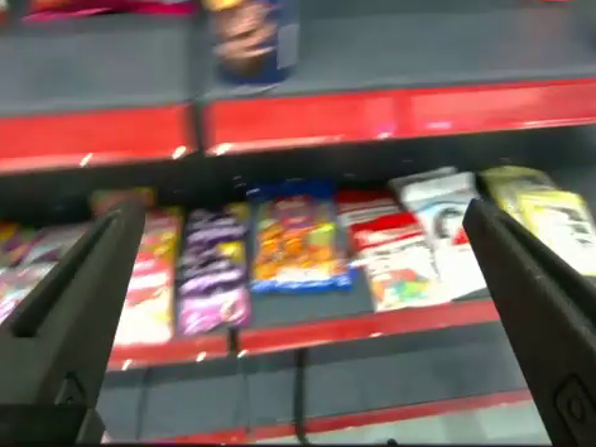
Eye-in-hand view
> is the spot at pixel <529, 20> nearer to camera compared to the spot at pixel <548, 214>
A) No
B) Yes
B
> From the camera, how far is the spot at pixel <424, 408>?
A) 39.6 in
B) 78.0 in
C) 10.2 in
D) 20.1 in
A
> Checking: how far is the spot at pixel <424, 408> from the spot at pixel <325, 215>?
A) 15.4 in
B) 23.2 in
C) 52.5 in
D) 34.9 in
B
